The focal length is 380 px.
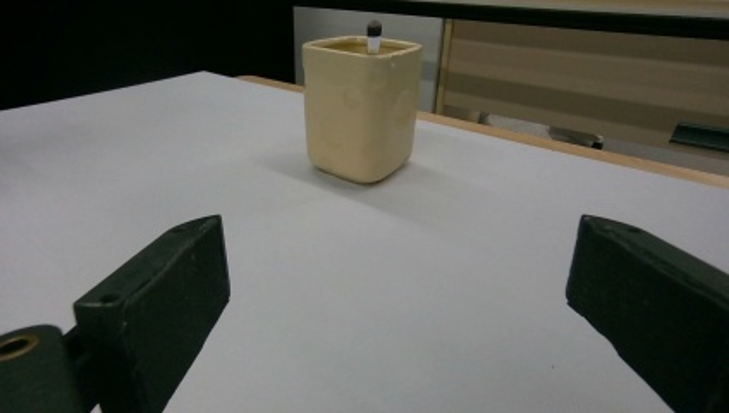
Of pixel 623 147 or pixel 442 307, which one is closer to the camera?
pixel 442 307

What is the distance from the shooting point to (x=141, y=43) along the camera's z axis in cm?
105.4

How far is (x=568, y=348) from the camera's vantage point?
0.186m

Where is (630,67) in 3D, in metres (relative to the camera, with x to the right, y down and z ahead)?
(0.834, -0.433, 1.160)

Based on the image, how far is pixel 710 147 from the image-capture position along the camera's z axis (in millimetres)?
1131

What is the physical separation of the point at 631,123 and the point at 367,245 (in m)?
1.349

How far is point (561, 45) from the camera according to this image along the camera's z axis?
1234 millimetres

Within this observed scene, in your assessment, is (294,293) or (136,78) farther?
(136,78)

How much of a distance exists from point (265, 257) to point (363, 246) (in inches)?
2.55

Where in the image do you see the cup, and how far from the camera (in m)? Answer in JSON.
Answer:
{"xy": [363, 105], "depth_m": 0.285}

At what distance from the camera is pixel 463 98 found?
1520mm

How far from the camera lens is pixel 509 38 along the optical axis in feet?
4.307

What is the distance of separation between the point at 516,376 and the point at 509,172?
8.92 inches

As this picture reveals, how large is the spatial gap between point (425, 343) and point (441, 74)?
1.476 m

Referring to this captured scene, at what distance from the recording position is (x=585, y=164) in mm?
379

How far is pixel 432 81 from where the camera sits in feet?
5.032

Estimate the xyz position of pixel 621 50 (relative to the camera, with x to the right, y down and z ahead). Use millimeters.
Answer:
(801, -483, 1152)

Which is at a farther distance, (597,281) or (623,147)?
(623,147)
